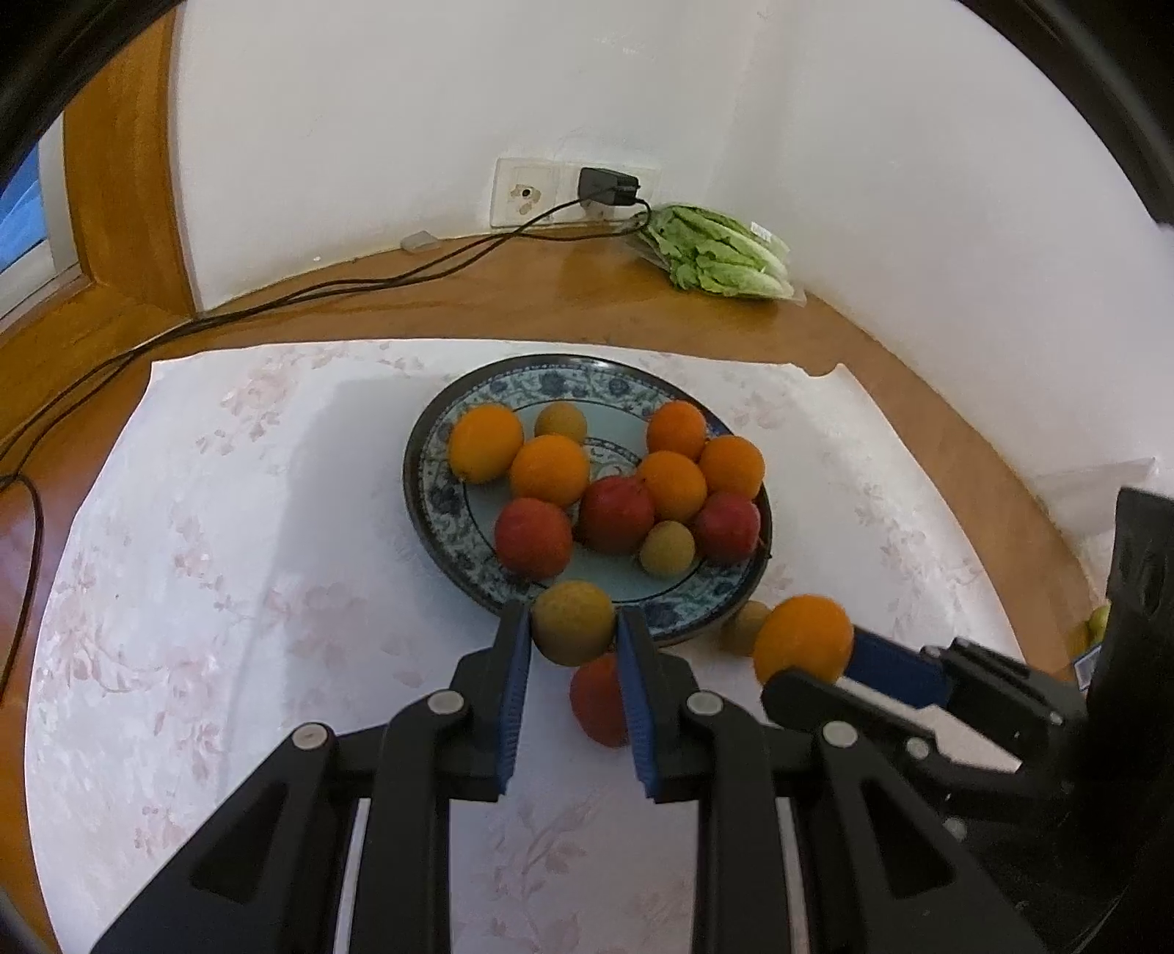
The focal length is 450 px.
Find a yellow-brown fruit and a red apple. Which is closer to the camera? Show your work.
Yellow-brown fruit: at (571, 618), depth ~ 11.2 cm
Red apple: at (596, 700), depth ~ 13.7 cm
Compare the depths: 11.2 < 13.7
Closer: yellow-brown fruit
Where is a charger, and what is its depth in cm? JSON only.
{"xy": [610, 186], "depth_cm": 43.2}
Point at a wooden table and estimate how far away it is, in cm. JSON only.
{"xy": [513, 293], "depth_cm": 35.7}
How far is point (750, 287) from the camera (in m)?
0.434
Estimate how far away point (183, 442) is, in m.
0.185
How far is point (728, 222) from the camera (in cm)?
44.2
